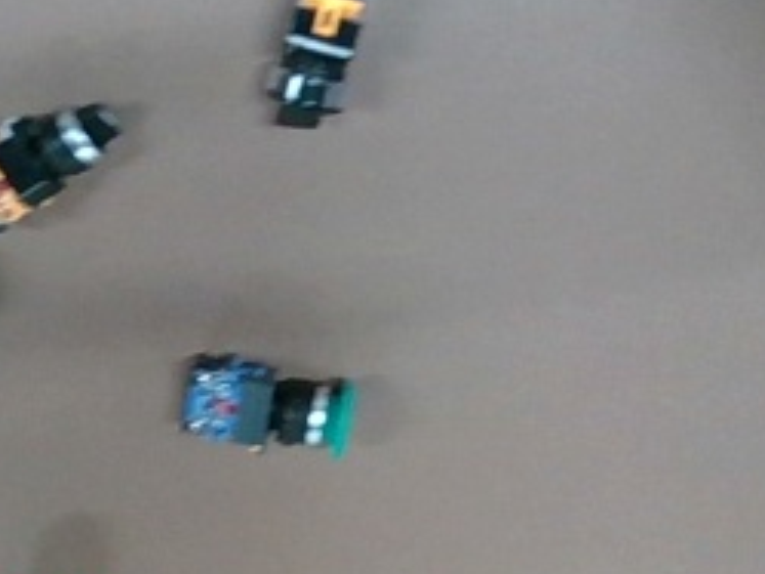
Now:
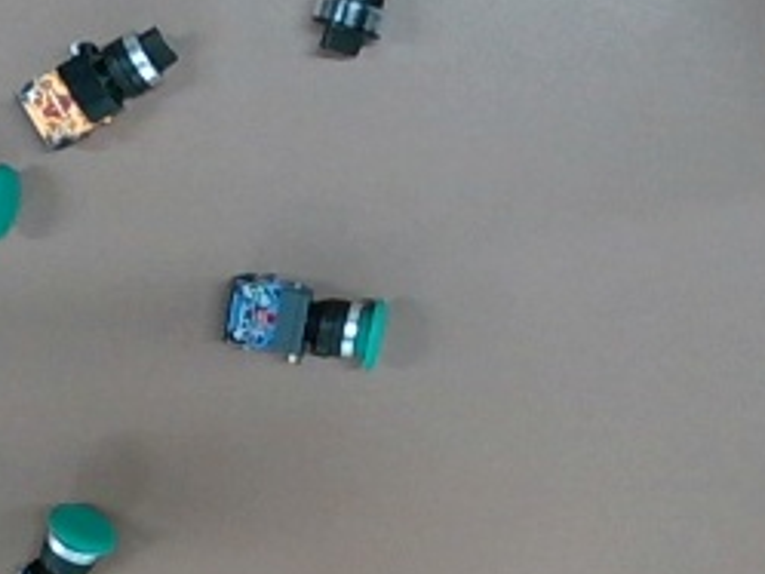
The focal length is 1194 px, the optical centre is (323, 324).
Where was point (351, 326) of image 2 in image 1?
[318, 415]
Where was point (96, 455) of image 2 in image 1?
[54, 537]
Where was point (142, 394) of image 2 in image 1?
[100, 476]
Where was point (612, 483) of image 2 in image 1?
[594, 556]
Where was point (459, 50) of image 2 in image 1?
[430, 117]
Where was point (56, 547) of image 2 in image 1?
out of view
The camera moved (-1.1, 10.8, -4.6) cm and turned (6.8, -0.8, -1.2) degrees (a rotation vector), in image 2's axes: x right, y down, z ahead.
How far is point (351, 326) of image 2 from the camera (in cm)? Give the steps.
Match in image 1: (318, 415)
Lens distortion: small
With the camera's turn undone = (318, 415) rotated by (-6.8, 0.8, 1.2) degrees = (331, 560)
Parallax in y = 560 - 326 = 234 px
Pixels from centre = 560 - 324 = 236 px
Depth = (focal length · move down - pixels from centre · move ahead) / parallax = (1194 · 10.8 - 236 · (-4.6)) / 234 = (12895.2 - (-1085.6)) / 234 = 13980.8 / 234 = 59.7 cm
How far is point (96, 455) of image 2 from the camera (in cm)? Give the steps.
Match in image 1: (54, 537)
Lens distortion: small
With the camera's turn undone = (54, 537) rotated by (-6.8, 0.8, 1.2) degrees = (58, 680)
Parallax in y = 680 - 455 = 225 px
Pixels from centre = 680 - 324 = 356 px
Depth = (focal length · move down - pixels from centre · move ahead) / parallax = (1194 · 10.8 - 356 · (-4.6)) / 225 = (12895.2 - (-1637.6)) / 225 = 14532.8 / 225 = 64.6 cm
